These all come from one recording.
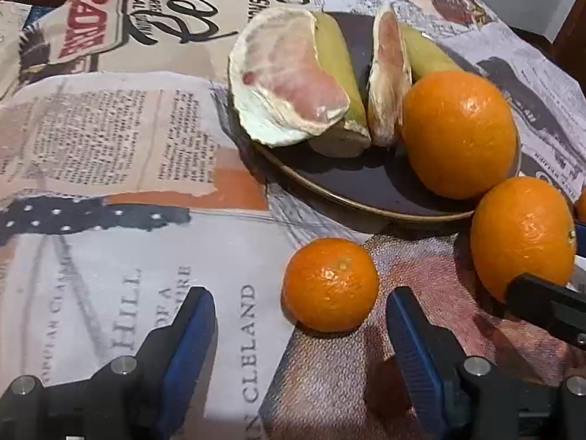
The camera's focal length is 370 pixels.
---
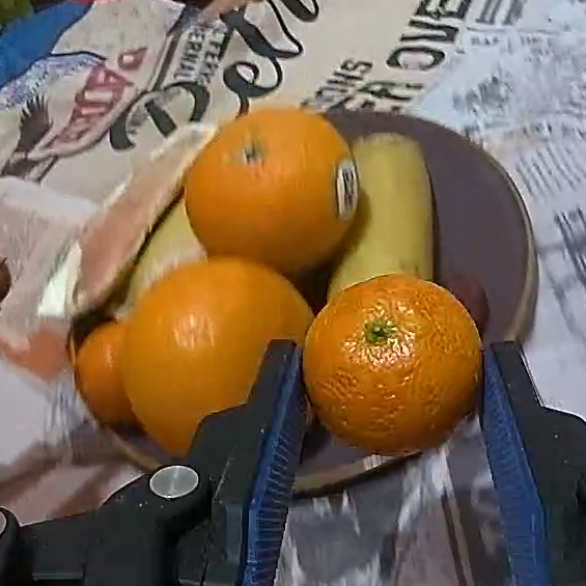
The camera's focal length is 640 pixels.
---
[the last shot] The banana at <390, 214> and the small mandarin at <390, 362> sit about 13.0 cm from each other.
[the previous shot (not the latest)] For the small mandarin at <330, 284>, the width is 3.6 cm.
